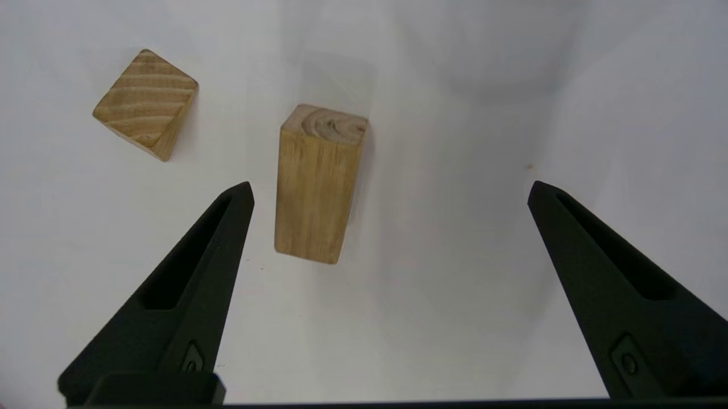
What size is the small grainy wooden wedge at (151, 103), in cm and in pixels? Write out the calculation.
Physical size ≈ 3.6 cm
Endpoints: (127, 140), (175, 67)
Apparent size = √((175 - 127)² + (140 - 67)²) = 87 px
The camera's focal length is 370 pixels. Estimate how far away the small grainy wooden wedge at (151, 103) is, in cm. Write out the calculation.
Distance = focal length · physical size / apparent size = 370 · 3.6 / 87 = 15.3 cm
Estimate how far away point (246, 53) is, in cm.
14.5
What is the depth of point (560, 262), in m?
0.106
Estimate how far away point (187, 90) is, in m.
0.153
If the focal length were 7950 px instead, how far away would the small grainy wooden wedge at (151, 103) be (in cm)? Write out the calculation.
Distance = focal length · physical size / apparent size = 7950 · 3.6 / 87 = 329.0 cm
